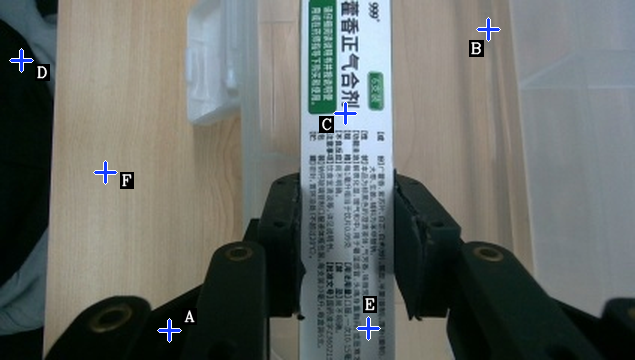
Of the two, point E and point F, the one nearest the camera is point E.
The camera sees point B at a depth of 258 millimetres.
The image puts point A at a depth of 64 millimetres.
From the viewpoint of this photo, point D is 287 millimetres away.
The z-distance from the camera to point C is 95 millimetres.
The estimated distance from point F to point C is 208 millimetres.
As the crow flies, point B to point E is 262 millimetres.
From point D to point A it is 349 millimetres.
